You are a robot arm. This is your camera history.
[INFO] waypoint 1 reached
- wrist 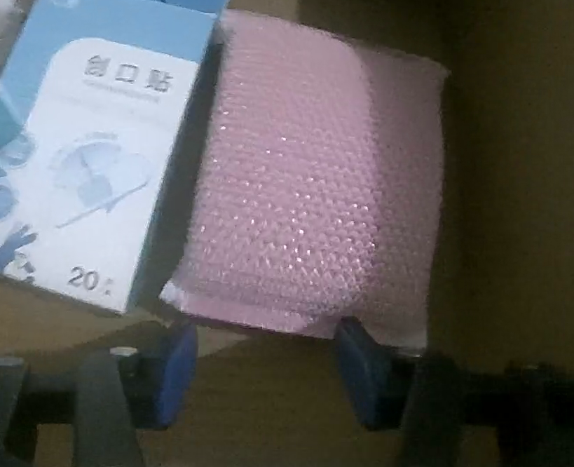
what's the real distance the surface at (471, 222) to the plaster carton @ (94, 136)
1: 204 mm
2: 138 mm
2
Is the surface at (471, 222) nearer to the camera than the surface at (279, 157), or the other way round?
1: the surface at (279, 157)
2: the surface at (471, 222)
1
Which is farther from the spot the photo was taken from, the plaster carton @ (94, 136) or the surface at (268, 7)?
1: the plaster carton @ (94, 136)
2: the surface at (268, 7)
2
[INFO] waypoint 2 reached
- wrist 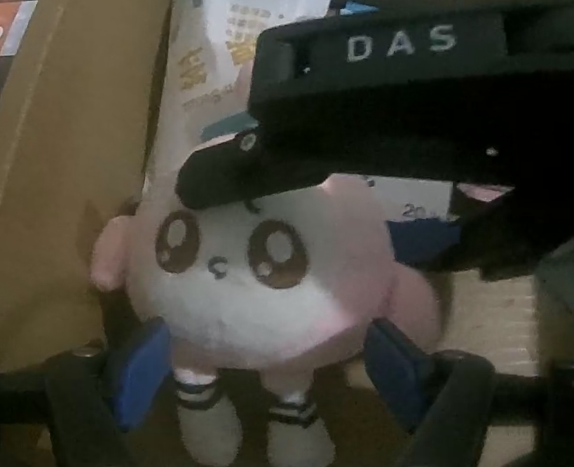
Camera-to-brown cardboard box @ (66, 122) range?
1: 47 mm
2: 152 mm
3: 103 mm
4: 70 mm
2
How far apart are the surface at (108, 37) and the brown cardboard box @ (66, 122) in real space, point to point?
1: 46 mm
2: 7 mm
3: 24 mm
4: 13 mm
1
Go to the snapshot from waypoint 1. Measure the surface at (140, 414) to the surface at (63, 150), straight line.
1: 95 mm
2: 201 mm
1
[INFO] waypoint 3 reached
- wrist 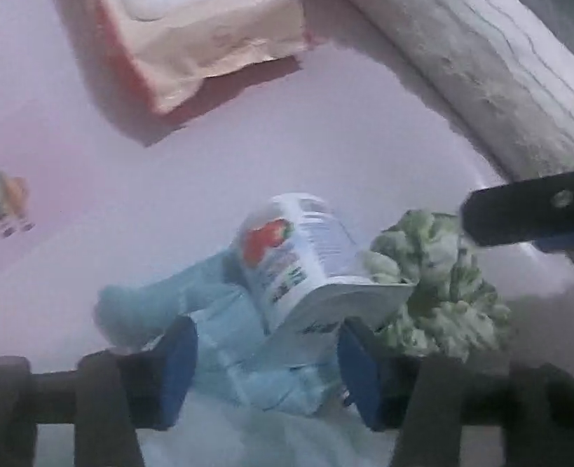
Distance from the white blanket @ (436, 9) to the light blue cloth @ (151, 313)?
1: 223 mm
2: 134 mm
1
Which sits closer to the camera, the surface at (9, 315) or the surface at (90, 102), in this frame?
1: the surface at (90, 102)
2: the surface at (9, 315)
2
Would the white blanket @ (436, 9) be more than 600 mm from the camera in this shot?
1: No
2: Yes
1
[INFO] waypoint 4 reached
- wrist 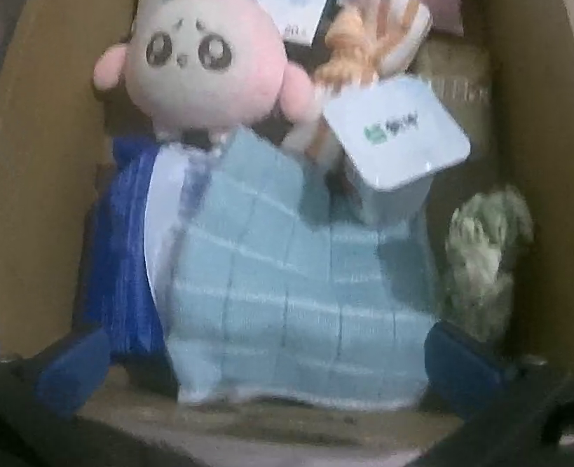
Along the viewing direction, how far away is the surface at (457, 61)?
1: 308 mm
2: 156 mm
1
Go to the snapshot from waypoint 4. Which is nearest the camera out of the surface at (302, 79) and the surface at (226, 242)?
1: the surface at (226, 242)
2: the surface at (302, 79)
1
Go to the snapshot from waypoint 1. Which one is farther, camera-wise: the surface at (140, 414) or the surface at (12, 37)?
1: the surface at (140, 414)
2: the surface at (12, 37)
2
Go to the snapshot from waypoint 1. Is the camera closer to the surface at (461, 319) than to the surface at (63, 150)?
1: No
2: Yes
1
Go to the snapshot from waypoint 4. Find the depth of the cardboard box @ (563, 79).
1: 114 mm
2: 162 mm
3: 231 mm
3
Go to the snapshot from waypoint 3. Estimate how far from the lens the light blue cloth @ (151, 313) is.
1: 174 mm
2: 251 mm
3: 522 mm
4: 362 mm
2
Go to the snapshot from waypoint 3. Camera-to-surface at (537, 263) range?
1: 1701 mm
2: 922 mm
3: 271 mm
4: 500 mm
3
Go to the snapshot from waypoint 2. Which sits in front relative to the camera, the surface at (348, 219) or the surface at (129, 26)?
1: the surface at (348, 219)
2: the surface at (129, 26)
1
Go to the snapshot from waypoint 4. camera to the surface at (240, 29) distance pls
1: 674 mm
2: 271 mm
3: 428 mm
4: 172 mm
2
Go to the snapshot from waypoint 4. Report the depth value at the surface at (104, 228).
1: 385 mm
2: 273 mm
2
